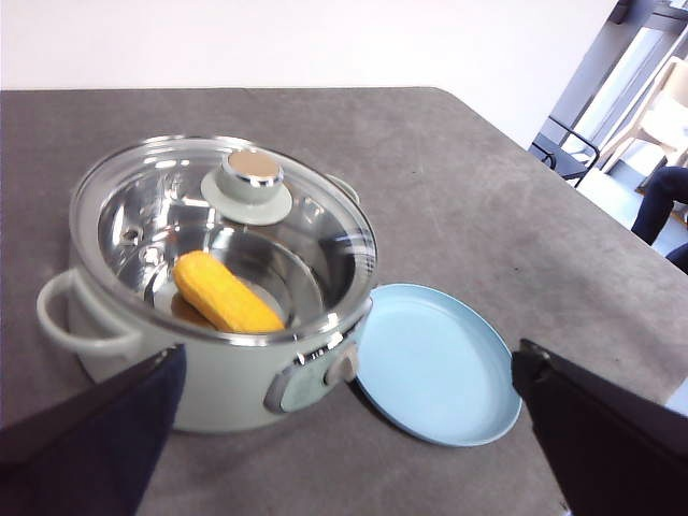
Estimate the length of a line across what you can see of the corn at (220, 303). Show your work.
Actual span ≈ 4.3 cm
Edges: (207, 318), (241, 282)
Span in the image = √((241 - 207)² + (318 - 282)²) = 50 px
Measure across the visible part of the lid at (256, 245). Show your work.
Actual span ≈ 23.8 cm
Edges: (72, 202), (374, 273)
Span in the image = √((374 - 72)² + (273 - 202)²) = 310 px
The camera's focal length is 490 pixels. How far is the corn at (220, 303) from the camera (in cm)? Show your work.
Depth = focal length · actual span / span in the image = 490 · 4.3 / 50 = 42.1 cm
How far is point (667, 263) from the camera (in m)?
0.88
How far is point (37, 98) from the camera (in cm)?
66.8
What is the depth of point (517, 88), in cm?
141.0
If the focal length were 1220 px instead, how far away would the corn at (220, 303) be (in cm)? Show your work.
Depth = focal length · actual span / span in the image = 1220 · 4.3 / 50 = 104.9 cm
